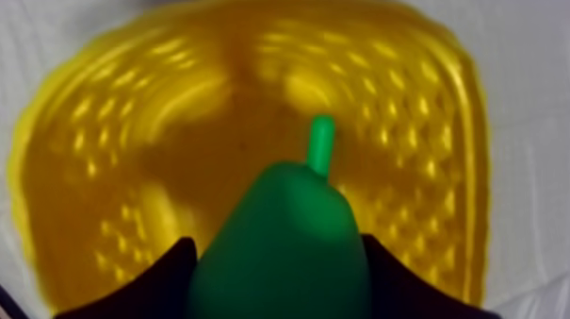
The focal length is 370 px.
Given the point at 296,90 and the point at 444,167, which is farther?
the point at 296,90

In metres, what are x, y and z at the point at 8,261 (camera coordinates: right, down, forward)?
(-0.207, 0.075, 0.208)

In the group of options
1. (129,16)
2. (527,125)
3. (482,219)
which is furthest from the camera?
(527,125)

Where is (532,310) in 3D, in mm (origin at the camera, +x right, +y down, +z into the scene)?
(251, 153, 286)

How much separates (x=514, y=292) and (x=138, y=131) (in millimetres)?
337

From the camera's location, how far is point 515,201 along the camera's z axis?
25.7cm

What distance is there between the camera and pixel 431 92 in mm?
150

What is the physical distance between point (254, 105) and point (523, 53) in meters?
0.21

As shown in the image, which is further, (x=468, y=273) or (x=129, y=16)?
(x=129, y=16)

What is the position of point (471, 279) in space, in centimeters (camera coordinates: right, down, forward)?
(8.7, 5.6, 14.9)

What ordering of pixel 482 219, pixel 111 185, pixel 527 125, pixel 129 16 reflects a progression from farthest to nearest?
pixel 527 125
pixel 129 16
pixel 111 185
pixel 482 219

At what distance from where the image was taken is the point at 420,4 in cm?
22.0

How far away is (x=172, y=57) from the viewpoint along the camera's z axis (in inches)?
6.20

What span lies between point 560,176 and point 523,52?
4.68 inches

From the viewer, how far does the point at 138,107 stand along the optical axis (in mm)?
187

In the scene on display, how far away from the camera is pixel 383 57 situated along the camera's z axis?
0.16 m

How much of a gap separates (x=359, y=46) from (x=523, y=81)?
0.18m

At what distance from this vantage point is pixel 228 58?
0.19 m

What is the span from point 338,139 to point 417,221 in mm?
70

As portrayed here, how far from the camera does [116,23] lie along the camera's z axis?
197 millimetres

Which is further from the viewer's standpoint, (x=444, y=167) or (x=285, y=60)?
(x=285, y=60)

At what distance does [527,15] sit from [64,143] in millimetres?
324

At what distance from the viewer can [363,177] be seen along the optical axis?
21.8 cm
